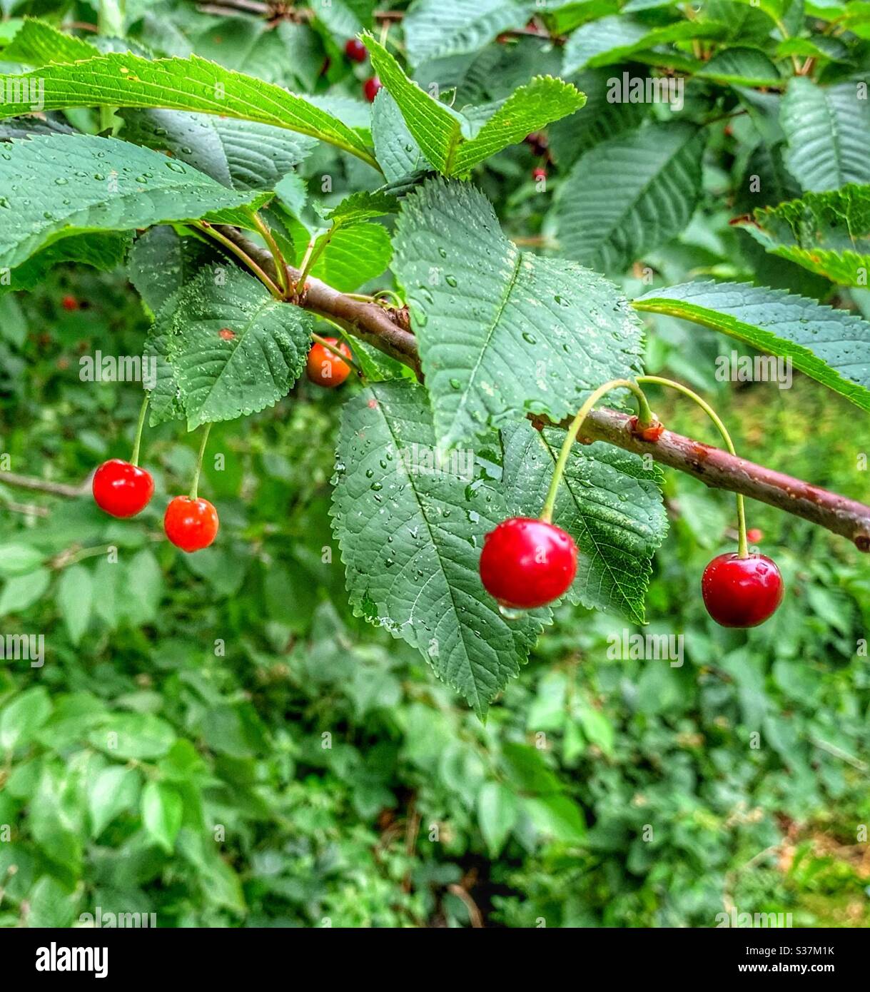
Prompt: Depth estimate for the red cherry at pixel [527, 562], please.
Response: ~19.6 centimetres.

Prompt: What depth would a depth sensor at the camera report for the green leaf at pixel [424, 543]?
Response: ~23.4 centimetres.

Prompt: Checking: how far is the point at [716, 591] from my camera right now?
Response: ~24.3 centimetres.

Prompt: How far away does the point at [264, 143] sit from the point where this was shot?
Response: ~26.5 centimetres.

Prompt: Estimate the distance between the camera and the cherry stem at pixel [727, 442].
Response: ~23.1 centimetres.

